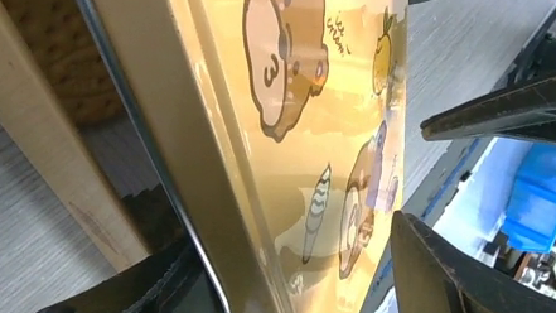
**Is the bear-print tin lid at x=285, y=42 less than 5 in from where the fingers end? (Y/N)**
Y

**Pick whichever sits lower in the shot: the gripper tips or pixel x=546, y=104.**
the gripper tips

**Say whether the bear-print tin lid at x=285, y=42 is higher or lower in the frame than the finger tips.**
higher

